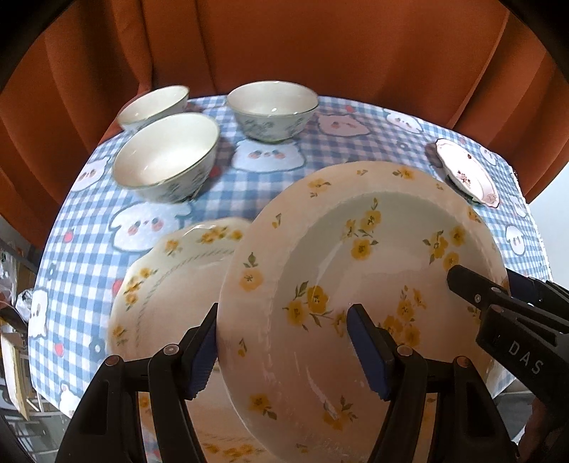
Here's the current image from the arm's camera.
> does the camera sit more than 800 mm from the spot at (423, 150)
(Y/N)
N
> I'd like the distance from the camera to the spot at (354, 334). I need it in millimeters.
101 mm.
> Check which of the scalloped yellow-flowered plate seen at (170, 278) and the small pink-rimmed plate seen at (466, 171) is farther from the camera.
The small pink-rimmed plate is farther.
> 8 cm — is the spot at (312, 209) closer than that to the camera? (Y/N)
N
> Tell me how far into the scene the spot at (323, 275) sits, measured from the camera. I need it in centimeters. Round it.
12 cm or so.
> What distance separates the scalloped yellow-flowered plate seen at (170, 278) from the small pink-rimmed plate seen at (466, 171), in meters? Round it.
The distance is about 0.54 m.
